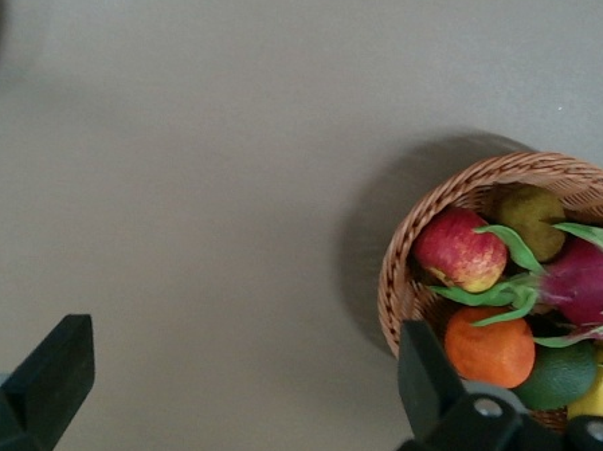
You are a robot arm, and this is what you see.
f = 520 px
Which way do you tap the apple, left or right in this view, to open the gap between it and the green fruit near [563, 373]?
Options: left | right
left

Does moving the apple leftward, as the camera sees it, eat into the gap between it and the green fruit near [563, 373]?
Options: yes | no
no

